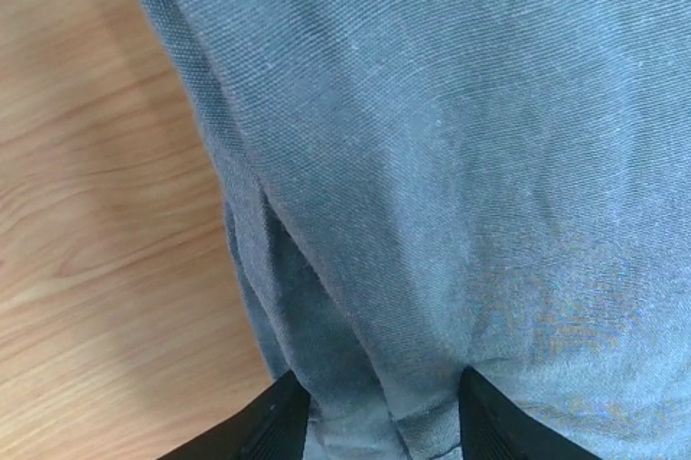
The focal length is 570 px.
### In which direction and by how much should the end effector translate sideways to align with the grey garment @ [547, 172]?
0.039 meters to the right

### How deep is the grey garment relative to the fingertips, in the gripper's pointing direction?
0.028 meters

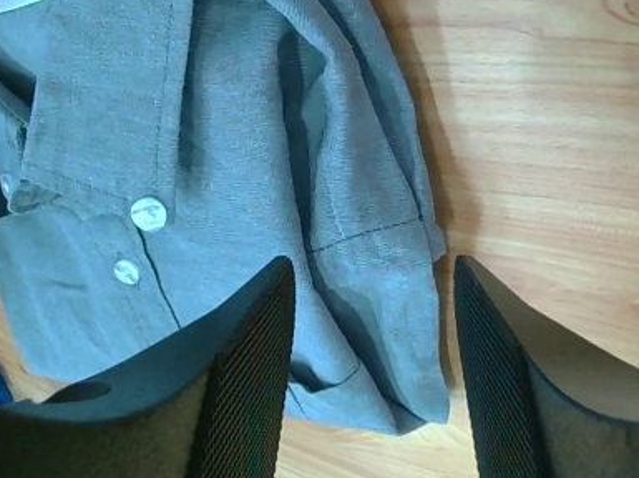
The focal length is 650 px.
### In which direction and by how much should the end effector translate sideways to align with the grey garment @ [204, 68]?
0.053 meters to the left

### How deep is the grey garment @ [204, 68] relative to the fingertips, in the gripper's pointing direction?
0.074 meters

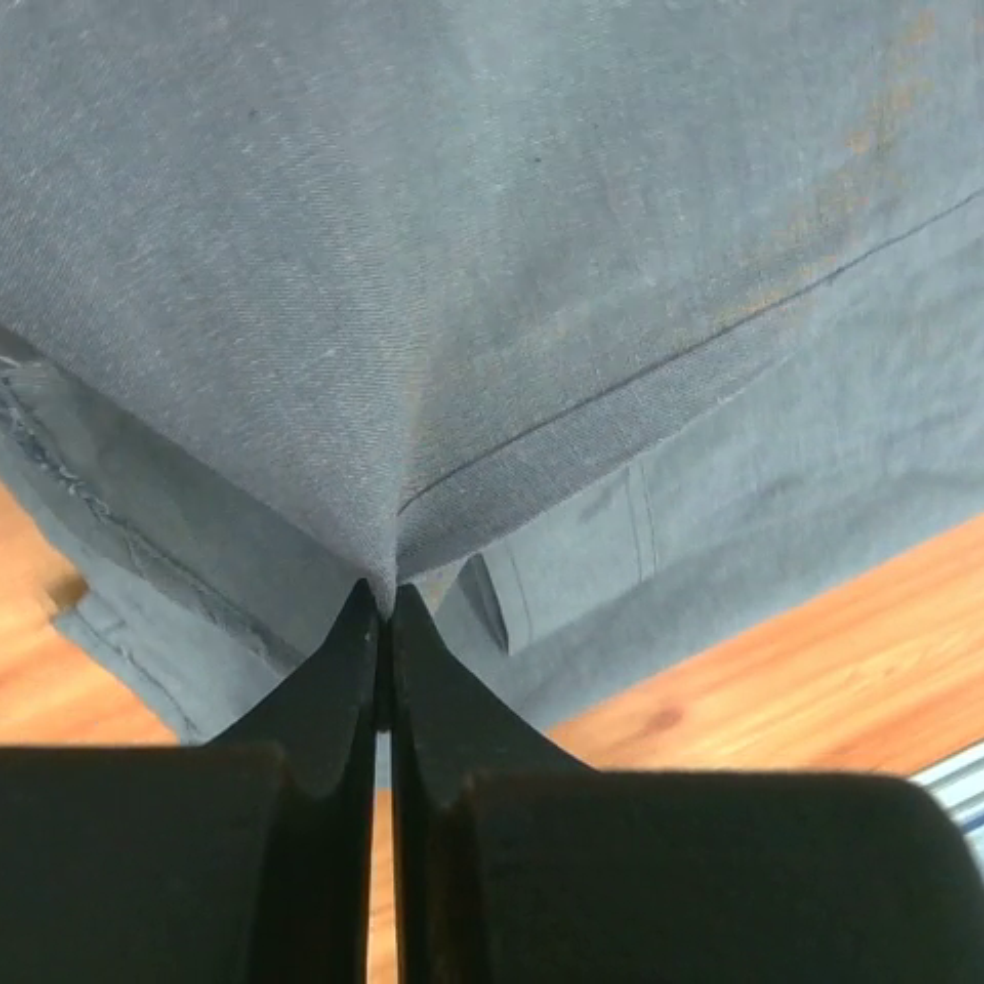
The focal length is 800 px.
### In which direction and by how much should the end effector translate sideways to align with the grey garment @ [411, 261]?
0.005 meters to the right

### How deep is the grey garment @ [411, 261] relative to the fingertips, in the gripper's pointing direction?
0.060 meters

